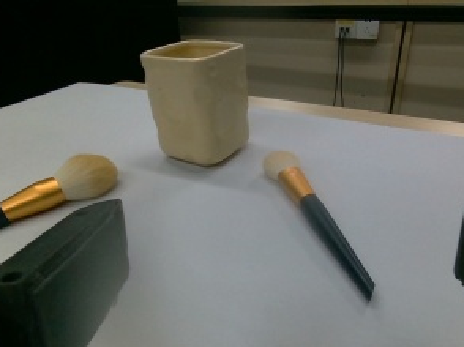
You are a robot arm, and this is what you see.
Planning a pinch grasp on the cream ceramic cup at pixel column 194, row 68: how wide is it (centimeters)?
~9.6 cm

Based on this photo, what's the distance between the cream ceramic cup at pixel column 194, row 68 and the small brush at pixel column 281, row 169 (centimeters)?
~11.6 cm

